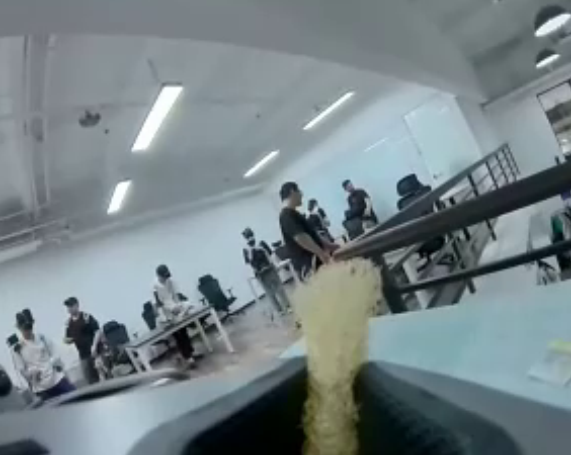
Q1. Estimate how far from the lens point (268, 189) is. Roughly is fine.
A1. It's about 587 centimeters away.

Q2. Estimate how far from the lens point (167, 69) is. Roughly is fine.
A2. It's about 326 centimeters away.

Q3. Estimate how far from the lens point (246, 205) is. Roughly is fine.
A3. It's about 602 centimeters away.

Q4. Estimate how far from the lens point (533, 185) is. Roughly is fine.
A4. It's about 70 centimeters away.

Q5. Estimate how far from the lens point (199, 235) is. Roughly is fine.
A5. It's about 614 centimeters away.

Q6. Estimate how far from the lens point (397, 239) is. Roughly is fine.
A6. It's about 111 centimeters away.

